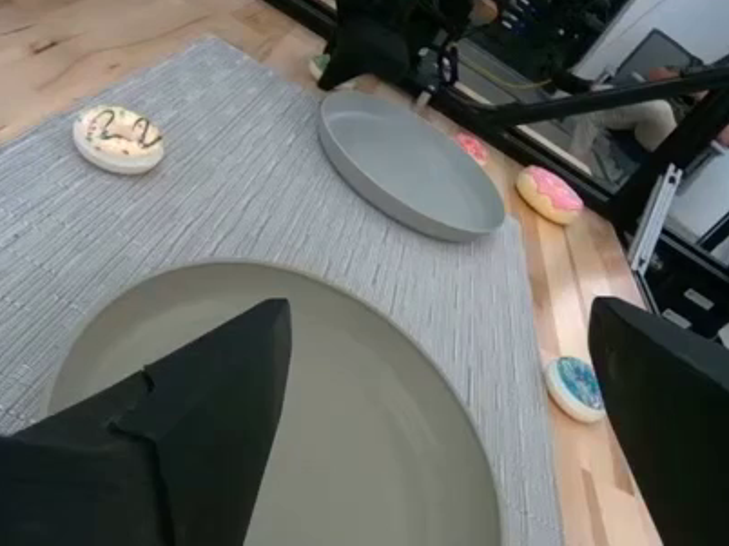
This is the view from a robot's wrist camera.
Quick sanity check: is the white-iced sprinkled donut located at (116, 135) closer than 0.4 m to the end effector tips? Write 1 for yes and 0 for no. 1
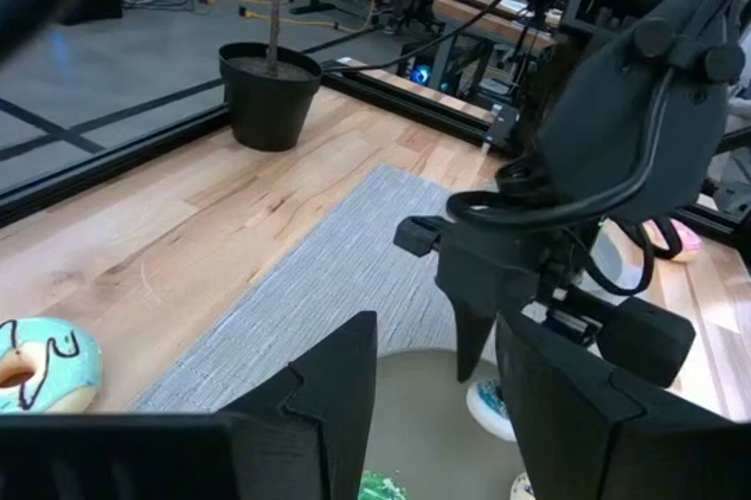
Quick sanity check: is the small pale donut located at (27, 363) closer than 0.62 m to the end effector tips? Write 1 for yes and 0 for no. 1
